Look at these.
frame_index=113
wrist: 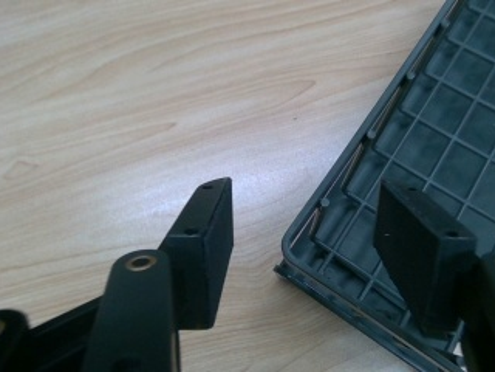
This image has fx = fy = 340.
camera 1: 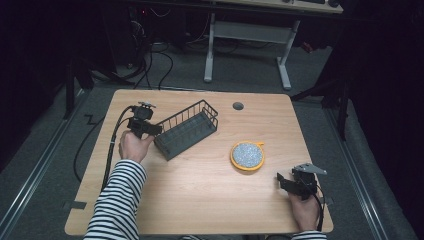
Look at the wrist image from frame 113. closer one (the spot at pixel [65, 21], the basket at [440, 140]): The basket at [440, 140]
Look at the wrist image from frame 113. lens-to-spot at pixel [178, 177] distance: 21.5 centimetres
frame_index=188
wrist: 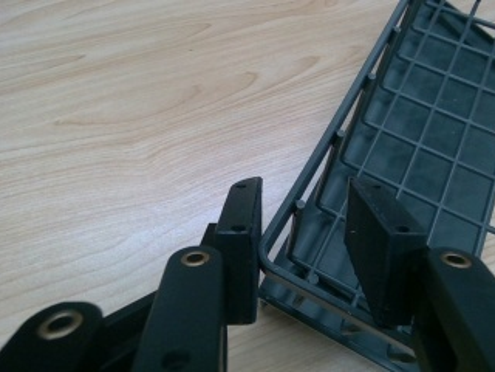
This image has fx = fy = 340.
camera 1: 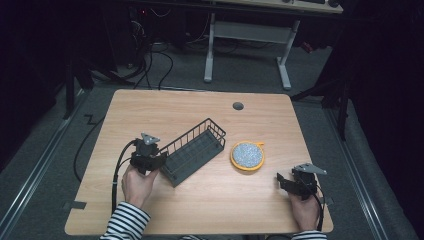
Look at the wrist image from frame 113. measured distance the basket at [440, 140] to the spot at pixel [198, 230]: 19.0 centimetres
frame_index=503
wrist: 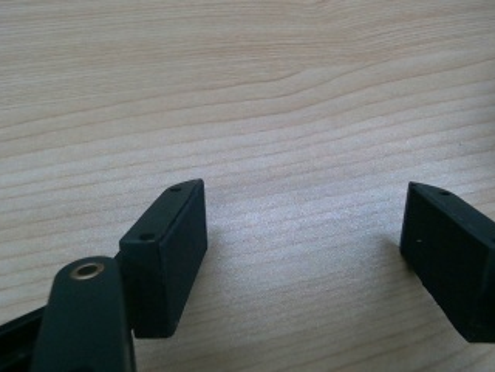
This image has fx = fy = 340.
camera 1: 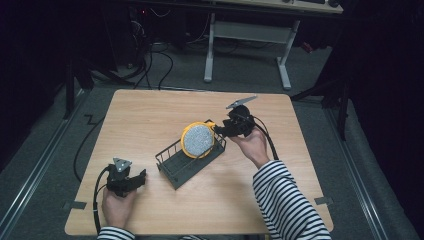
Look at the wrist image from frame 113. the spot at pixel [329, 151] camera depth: 21.1 centimetres
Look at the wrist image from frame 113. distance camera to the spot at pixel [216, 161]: 21.6 centimetres
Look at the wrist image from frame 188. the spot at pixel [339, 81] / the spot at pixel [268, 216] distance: 11.7 centimetres
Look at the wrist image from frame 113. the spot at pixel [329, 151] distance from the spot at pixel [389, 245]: 12.5 centimetres
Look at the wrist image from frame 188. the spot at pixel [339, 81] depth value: 24.1 centimetres
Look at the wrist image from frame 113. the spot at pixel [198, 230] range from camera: 7.8 centimetres
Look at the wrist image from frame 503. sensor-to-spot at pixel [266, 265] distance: 10.5 centimetres
